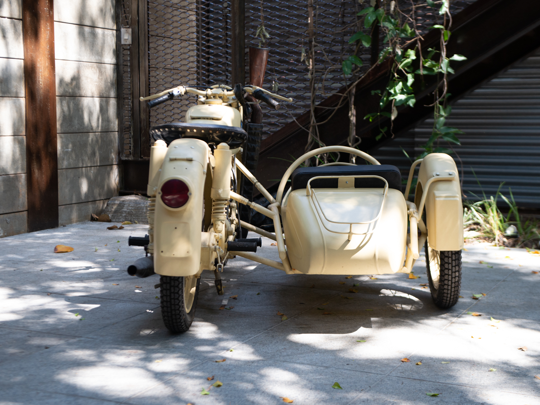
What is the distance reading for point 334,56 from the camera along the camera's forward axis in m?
7.33

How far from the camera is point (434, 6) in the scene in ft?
22.3

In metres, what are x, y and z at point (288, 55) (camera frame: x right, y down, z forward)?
(0.25, -1.94, 7.66)

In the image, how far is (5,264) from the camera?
16.2 feet

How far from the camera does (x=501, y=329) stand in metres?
3.39

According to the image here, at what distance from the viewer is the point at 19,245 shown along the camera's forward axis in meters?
5.75

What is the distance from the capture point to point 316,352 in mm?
3009

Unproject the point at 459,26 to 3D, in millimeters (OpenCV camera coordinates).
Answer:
(2006, -1865, 6152)

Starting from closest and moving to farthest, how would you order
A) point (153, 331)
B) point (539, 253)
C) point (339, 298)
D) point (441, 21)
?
1. point (153, 331)
2. point (339, 298)
3. point (539, 253)
4. point (441, 21)

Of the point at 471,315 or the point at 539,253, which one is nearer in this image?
the point at 471,315

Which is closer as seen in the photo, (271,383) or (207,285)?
(271,383)

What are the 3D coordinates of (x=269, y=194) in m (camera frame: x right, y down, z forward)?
(-0.01, -0.06, 4.16)

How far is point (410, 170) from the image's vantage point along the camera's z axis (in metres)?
4.32

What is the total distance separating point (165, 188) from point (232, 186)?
3.34 ft

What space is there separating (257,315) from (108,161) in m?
4.67

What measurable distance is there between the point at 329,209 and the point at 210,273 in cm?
181

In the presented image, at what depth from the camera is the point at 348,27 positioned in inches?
277

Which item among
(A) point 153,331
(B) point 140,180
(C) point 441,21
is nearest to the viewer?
(A) point 153,331

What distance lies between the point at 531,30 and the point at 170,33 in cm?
457

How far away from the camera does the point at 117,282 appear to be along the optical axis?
4.44 metres

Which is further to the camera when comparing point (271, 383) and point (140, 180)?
point (140, 180)

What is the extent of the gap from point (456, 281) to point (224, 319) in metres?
1.47

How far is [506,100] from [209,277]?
4681 mm
